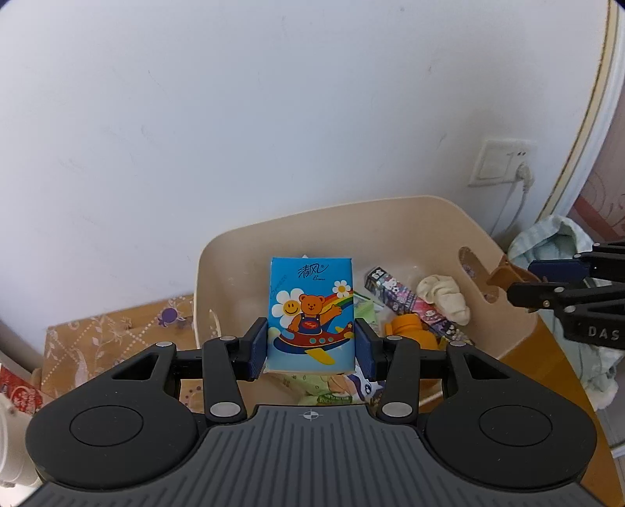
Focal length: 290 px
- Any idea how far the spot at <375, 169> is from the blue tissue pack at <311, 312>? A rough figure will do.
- 22 cm.
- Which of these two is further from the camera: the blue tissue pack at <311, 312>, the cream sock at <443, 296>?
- The cream sock.
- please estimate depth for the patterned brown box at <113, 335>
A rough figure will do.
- 30 cm.
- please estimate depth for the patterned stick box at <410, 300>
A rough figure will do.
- 34 cm.
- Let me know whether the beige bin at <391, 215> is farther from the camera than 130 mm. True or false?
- True.
